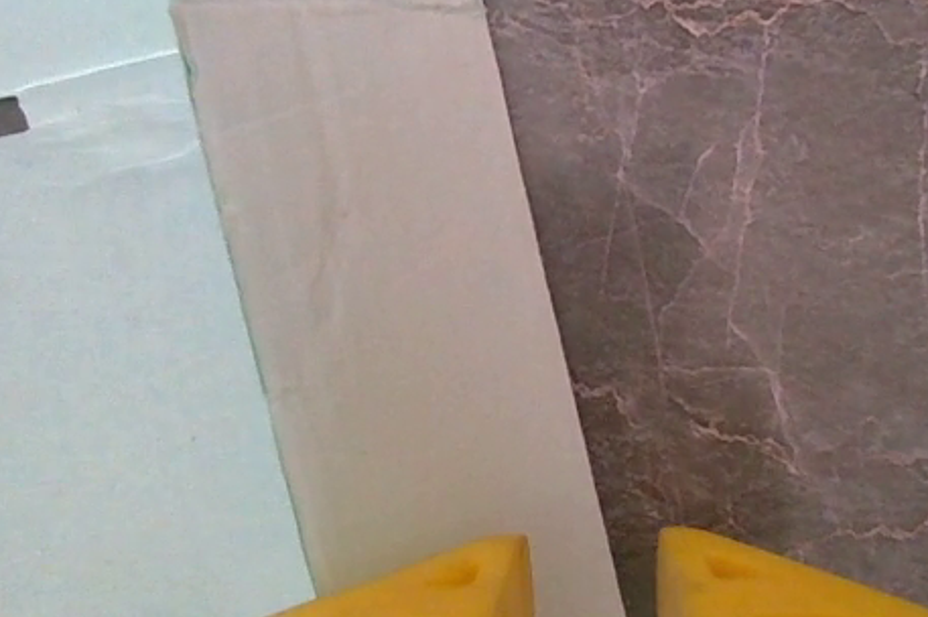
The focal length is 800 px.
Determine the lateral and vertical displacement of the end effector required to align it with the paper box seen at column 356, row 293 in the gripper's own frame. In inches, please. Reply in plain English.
You point straight at the paper box after moving 1.2 in to the left and 0.9 in up.
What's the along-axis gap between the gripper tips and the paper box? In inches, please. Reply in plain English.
The remaining forward travel before the fingers are even with the paper box is 1.0 in.
